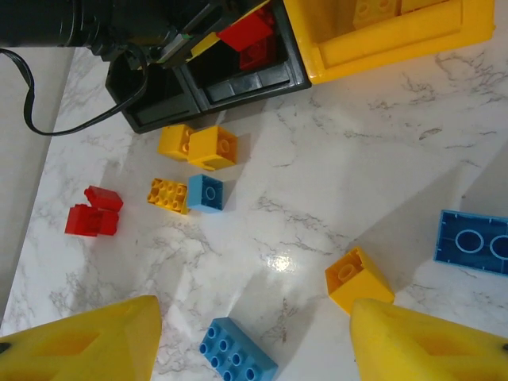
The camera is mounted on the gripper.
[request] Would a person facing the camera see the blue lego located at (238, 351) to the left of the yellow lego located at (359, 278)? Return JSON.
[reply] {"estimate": "no"}
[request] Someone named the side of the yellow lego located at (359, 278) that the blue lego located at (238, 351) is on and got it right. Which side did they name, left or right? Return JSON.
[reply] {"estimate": "left"}
